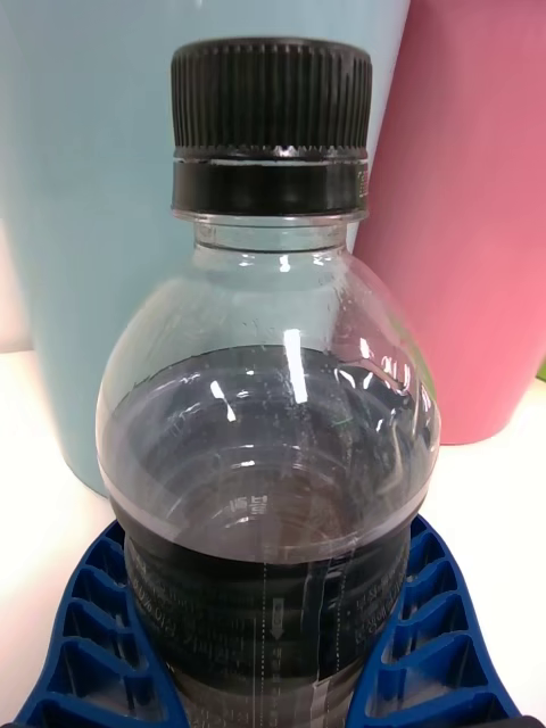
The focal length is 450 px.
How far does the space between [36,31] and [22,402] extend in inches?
8.53

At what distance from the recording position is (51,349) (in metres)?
0.182

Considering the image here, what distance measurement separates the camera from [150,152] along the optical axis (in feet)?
0.403

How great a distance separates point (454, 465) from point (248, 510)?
0.221m

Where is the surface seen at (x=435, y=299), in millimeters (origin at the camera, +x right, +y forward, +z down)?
(83, 226, -34)

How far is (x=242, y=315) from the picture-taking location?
3.16 inches

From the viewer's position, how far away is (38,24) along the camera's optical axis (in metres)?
0.109

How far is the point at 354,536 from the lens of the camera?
8.1cm

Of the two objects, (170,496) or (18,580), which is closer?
(170,496)

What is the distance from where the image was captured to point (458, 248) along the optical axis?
0.209m

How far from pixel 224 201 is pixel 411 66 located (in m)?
0.163

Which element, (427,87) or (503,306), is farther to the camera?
(503,306)

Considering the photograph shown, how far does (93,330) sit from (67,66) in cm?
8.1

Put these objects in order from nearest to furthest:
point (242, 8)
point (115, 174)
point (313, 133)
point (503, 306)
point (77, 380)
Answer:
point (313, 133), point (242, 8), point (115, 174), point (77, 380), point (503, 306)

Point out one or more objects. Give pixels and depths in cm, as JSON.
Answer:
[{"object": "bottle", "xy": [273, 455], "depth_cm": 7.8}]

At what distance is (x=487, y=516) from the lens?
9.26 inches

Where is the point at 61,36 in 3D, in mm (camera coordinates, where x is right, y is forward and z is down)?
(-51, 109, -81)

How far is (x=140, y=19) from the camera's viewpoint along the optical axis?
105 millimetres
